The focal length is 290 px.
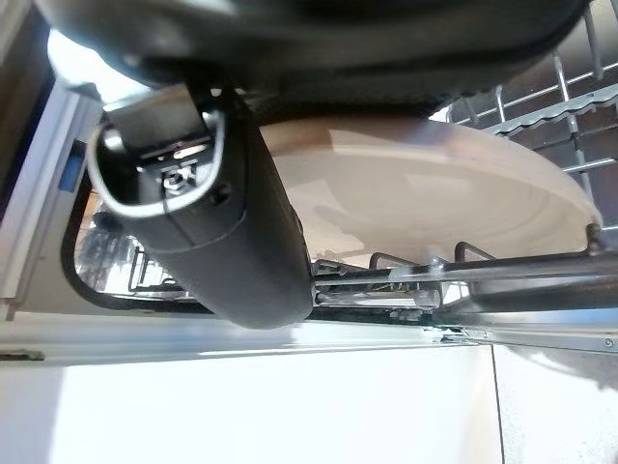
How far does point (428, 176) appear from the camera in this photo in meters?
0.090

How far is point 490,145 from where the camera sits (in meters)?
0.084

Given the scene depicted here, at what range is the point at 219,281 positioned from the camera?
68 millimetres

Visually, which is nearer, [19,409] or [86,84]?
[86,84]

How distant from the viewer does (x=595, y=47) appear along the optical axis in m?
0.191

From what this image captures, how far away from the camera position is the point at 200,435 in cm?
17.4

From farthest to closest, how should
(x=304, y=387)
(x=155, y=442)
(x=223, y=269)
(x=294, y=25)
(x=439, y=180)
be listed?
(x=304, y=387)
(x=155, y=442)
(x=439, y=180)
(x=223, y=269)
(x=294, y=25)

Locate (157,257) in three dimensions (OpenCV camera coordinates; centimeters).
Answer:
(-3.1, 0.3, 6.0)

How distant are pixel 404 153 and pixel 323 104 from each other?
26mm

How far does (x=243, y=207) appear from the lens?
55 millimetres

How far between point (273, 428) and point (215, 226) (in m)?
0.211

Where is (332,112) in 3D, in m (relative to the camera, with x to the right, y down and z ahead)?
(0.006, -0.034, 0.077)

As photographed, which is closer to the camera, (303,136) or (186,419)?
(303,136)

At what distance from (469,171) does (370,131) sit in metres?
0.032

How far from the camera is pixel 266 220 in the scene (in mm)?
62

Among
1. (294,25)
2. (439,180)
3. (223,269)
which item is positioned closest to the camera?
(294,25)

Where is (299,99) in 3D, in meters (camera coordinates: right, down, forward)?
(-0.002, -0.028, 0.059)

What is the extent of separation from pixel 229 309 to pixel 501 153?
90mm

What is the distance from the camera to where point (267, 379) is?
218mm

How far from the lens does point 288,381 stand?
23.0cm

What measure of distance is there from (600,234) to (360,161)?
0.086m

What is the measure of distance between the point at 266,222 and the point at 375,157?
0.037 meters

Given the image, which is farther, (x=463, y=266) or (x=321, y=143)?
(x=463, y=266)
